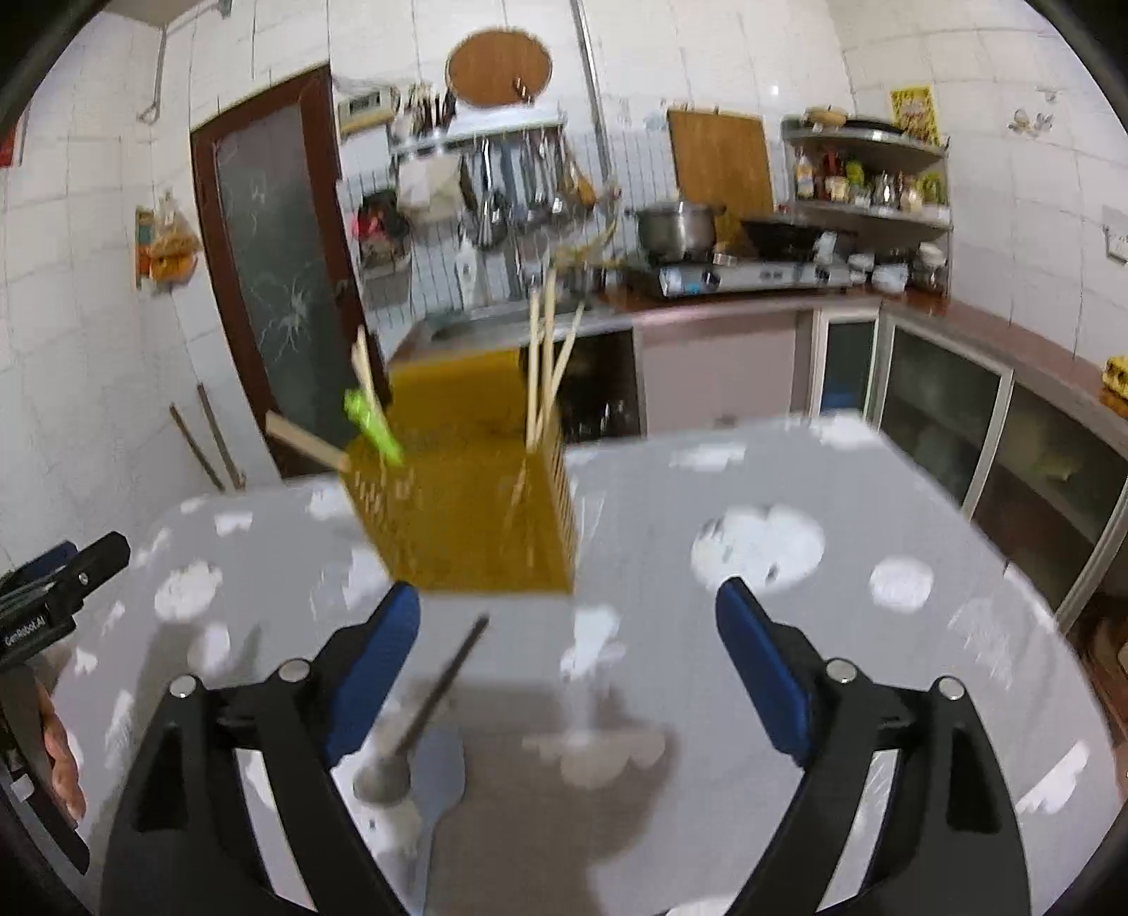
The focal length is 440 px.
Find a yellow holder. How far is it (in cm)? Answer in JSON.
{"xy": [469, 522], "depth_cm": 28.3}
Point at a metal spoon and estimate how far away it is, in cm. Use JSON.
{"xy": [417, 726], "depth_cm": 22.7}
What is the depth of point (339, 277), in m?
1.319
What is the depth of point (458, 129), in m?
1.083
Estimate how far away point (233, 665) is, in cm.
26.2
